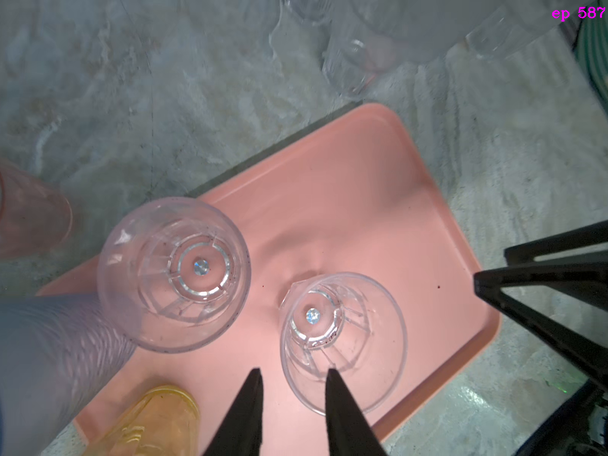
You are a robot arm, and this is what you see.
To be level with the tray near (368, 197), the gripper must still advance 193 mm.
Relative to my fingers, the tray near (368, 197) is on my right.
